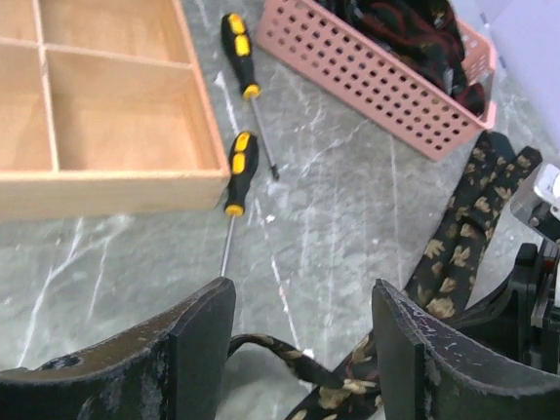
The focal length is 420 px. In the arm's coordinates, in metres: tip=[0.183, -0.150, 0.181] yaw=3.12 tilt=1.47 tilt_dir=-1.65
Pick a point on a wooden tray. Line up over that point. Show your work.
Wooden tray: pixel (39, 75)
Where the gripper would land: (185, 386)
Gap right in the picture ≈ -0.145 m
Gap up in the picture ≈ 0.182 m
Picture right, in the arm's axes = (cos(yaw), sin(yaw)) = (cos(3.12), sin(3.12)) = (-1.000, 0.022)
Picture up, in the arm's axes = (-sin(yaw), cos(yaw)) = (-0.022, -1.000)
Move = gap right × picture right + gap up × picture up = -0.145 × (-1.000, 0.022) + 0.182 × (-0.022, -1.000) = (0.141, -0.185) m
Target = tip + move = (0.183, -0.150) + (0.141, -0.185) = (0.324, -0.335) m
Length of the move = √(0.141² + (-0.185)²) = 0.233 m
Lined up already (within 0.02 m)? 0.233 ≥ 0.02, so no
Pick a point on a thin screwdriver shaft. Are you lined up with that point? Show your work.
Thin screwdriver shaft: pixel (275, 171)
Where the gripper would land: (185, 386)
Gap right in the picture ≈ 0.048 m
Gap up in the picture ≈ 0.204 m
Picture right, in the arm's axes = (cos(yaw), sin(yaw)) = (cos(3.12), sin(3.12)) = (-1.000, 0.022)
Picture up, in the arm's axes = (-sin(yaw), cos(yaw)) = (-0.022, -1.000)
Move = gap right × picture right + gap up × picture up = 0.048 × (-1.000, 0.022) + 0.204 × (-0.022, -1.000) = (-0.052, -0.203) m
Target = tip + move = (0.183, -0.150) + (-0.052, -0.203) = (0.131, -0.353) m
Length of the move = √((-0.052)² + (-0.203)²) = 0.210 m
Lined up (within 0.02 m)? 0.210 ≥ 0.02, so no
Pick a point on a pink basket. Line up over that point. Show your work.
Pink basket: pixel (303, 34)
Where the gripper would land: (185, 386)
Gap right in the picture ≈ 0.048 m
Gap up in the picture ≈ 0.363 m
Picture right, in the arm's axes = (cos(yaw), sin(yaw)) = (cos(3.12), sin(3.12)) = (-1.000, 0.022)
Picture up, in the arm's axes = (-sin(yaw), cos(yaw)) = (-0.022, -1.000)
Move = gap right × picture right + gap up × picture up = 0.048 × (-1.000, 0.022) + 0.363 × (-0.022, -1.000) = (-0.056, -0.362) m
Target = tip + move = (0.183, -0.150) + (-0.056, -0.362) = (0.127, -0.512) m
Length of the move = √((-0.056)² + (-0.362)²) = 0.366 m
Lined up already (within 0.02 m)? 0.366 ≥ 0.02, so no
